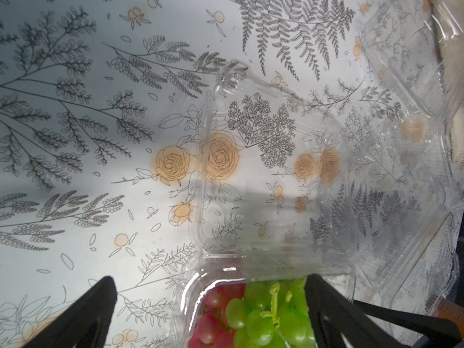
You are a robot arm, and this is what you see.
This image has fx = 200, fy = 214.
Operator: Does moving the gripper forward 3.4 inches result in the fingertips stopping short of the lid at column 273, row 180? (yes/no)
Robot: Yes.
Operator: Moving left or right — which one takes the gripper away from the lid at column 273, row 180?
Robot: left
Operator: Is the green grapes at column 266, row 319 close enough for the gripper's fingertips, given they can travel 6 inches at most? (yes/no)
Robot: Yes.
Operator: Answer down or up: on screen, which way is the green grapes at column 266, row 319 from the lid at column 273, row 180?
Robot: down
